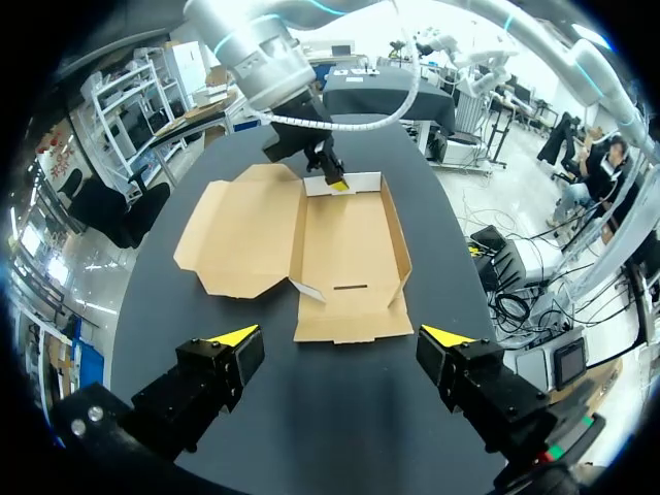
Depth reading at the spot at pixel column 292, row 128? Tell me briefly.
The depth of the spot at pixel column 292, row 128 is 0.26 m.

Along the viewing direction, how far away is the spot at pixel column 465, row 232? Tell me briefly.
The z-distance from the camera to the spot at pixel column 465, row 232 is 1.25 m.

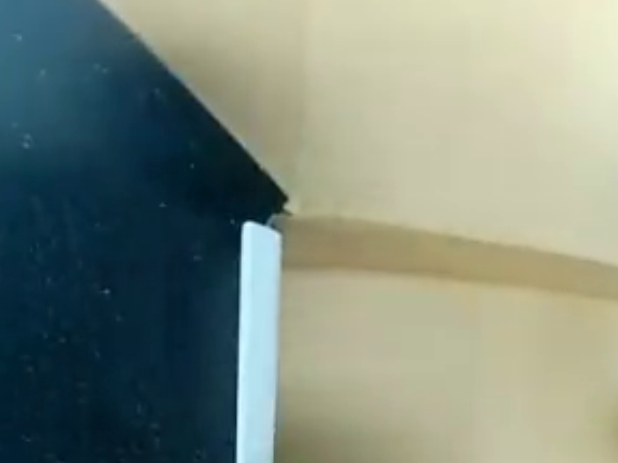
Depth reading at the spot at pixel column 188, row 250? Tell me briefly.
The depth of the spot at pixel column 188, row 250 is 0.10 m.

Along the viewing direction, how far away is the spot at pixel column 97, row 326? Tell me briefly.
The z-distance from the camera to the spot at pixel column 97, row 326 is 0.09 m.

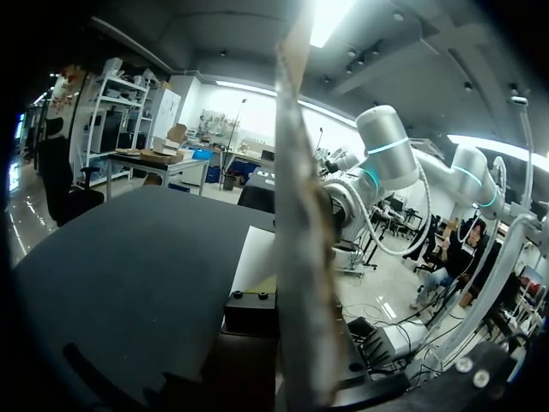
Depth reading at the spot at pixel column 323, row 146? Tell me briefly.
The depth of the spot at pixel column 323, row 146 is 4.77 m.

Along the viewing direction, how far away is the spot at pixel column 164, row 135? Tell me briefly.
The z-distance from the camera to the spot at pixel column 164, row 135 is 3.07 m.

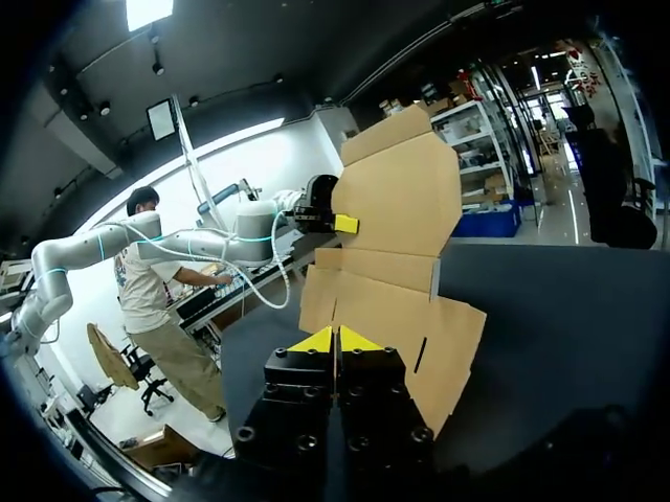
Depth reading at the spot at pixel column 247, row 126? Tell me briefly.
The depth of the spot at pixel column 247, row 126 is 3.02 m.

Along the viewing direction, how far away is the spot at pixel column 419, row 377? Tell me briefly.
The z-distance from the camera to the spot at pixel column 419, row 377 is 0.19 m.

